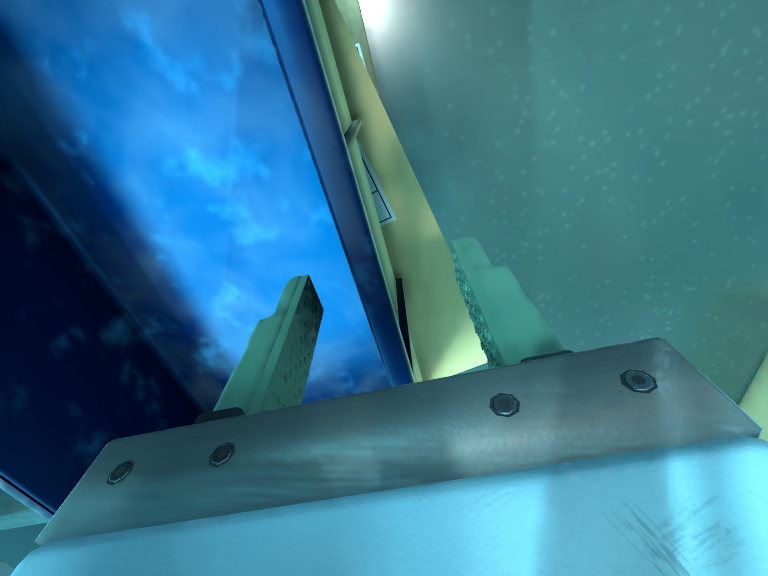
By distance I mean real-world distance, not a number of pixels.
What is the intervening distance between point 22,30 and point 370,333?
235mm

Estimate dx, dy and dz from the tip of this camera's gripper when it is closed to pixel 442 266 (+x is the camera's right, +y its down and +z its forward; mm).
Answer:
(39, -9, 76)

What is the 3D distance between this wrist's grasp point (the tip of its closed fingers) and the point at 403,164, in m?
0.078

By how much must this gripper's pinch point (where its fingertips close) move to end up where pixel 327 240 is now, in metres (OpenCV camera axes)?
(-0.035, -0.024, 0.062)

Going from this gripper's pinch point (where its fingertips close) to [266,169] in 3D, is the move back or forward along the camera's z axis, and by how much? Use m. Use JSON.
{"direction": "forward", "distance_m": 0.040}

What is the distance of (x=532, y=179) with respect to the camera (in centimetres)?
49.7

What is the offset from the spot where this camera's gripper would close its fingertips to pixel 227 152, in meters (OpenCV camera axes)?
(-0.084, -0.068, 0.035)

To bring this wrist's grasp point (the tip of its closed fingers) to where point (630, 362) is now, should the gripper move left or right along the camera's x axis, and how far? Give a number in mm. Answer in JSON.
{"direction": "right", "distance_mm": 41}

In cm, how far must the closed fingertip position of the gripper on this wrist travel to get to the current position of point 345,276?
7.9

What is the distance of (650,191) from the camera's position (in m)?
0.508

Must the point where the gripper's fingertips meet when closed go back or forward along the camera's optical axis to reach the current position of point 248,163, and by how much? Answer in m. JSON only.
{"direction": "forward", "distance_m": 0.038}

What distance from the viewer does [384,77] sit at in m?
0.431

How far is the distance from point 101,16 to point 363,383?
0.257 meters

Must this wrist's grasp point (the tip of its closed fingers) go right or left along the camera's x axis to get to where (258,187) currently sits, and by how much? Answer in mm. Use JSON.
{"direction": "left", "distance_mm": 71}

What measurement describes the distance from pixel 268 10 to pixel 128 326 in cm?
24.0

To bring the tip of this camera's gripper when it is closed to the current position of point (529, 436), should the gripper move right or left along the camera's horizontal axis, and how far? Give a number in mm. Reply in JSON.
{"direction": "right", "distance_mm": 22}

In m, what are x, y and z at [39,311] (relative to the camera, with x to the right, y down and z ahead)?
(-0.185, 0.013, 0.187)

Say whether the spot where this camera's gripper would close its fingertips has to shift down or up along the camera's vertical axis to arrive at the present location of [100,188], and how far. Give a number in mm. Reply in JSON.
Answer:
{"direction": "up", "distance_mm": 51}

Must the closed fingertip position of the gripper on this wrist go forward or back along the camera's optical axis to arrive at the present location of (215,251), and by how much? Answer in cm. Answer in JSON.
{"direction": "forward", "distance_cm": 6.5}

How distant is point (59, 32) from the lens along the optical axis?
6.31 inches
